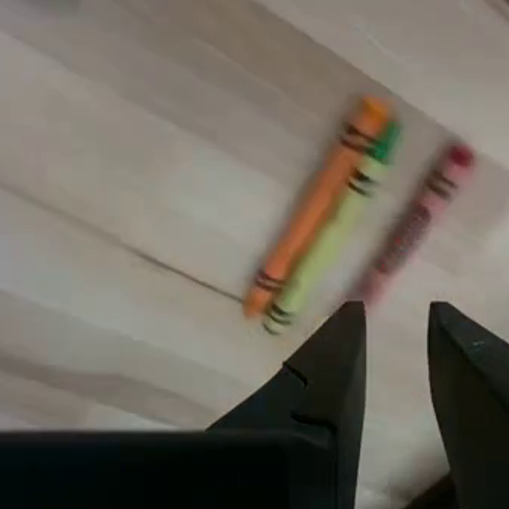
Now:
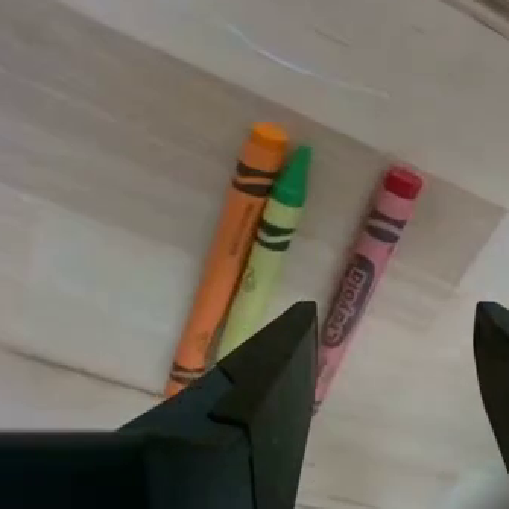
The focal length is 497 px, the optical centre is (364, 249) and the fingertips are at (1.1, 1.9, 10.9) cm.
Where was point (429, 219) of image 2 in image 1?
[476, 185]
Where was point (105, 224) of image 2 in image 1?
[227, 155]
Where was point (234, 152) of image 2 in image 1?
[340, 115]
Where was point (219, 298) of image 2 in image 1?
[307, 225]
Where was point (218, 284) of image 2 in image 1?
[309, 214]
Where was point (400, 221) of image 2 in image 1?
[454, 183]
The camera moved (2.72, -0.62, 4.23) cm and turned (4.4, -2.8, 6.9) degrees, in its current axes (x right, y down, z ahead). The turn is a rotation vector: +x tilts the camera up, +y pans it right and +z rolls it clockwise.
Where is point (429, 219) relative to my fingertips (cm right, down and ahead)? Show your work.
Match in image 1: (476, 185)
Lens distortion: small
Corrected for the turn = (476, 185) rotated by (-4.4, 2.8, -6.9) degrees = (494, 208)
Shift in x = 494 − 429 = 65 px
Pixels from centre = 494 − 364 = 130 px
Depth = (focal length × move right − pixels from centre × move ahead) / shift = (497 × 2.72 − 130 × 4.23) / 65 = (1351.84 − 549.9) / 65 = 801.94 / 65 = 12.3 cm
Right of the camera = (x − centre x) × depth / focal length = (429 − 364) × 12.3 / 497 = 1.6 cm
Down from the camera = (y − centre y) × depth / focal length = (219 − 249) × 12.3 / 497 = -0.7 cm
Offset = (right, down, depth) − fingertips = (1.6, -0.7, 12.3) − (1.1, 1.9, 10.9) = (0.5, -2.6, 1.4) cm
Would closing now pinch that exact spot? no
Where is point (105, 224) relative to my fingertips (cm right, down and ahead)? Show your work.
Match in image 1: (227, 155)
Lens distortion: small
Corrected for the turn = (227, 155) rotated by (-4.4, 2.8, -6.9) degrees = (246, 210)
Shift in x = 246 − 105 = 141 px
Pixels from centre = 246 − 364 = -118 px
Depth = (focal length × move right − pixels from centre × move ahead) / shift = (497 × 2.72 − (-118) × 4.23) / 141 = (1351.84 − (-499.14)) / 141 = 1850.98 / 141 = 13.1 cm
Right of the camera = (x − centre x) × depth / focal length = (105 − 364) × 13.1 / 497 = -6.8 cm
Down from the camera = (y − centre y) × depth / focal length = (224 − 249) × 13.1 / 497 = -0.7 cm
Offset = (right, down, depth) − fingertips = (-6.8, -0.7, 13.1) − (1.1, 1.9, 10.9) = (-7.9, -2.6, 2.2) cm
Would closing now pinch that exact spot? no
